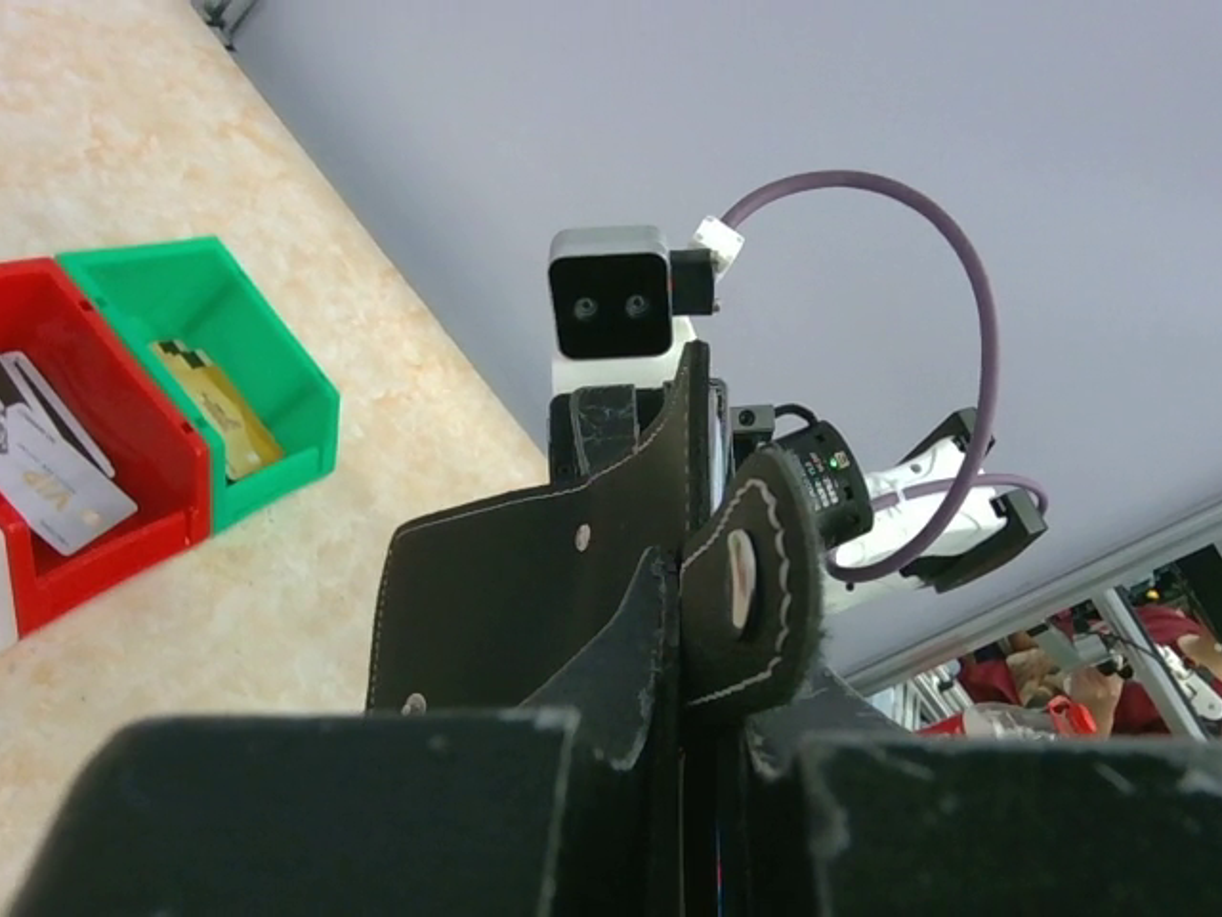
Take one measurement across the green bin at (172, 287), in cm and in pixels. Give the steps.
Real size ≈ 18.3 cm
Edge pixels: (150, 244), (291, 489)
Size in the image = √((291 - 150)² + (489 - 244)²) = 283 px
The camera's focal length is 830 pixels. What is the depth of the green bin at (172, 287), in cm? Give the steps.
Distance from the camera = focal length · real size / size in the image = 830 · 18.3 / 283 = 53.7 cm
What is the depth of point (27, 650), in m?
0.43
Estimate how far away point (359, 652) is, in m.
0.60
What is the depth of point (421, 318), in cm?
86.6
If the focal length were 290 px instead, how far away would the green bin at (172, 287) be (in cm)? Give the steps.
Distance from the camera = focal length · real size / size in the image = 290 · 18.3 / 283 = 18.8 cm
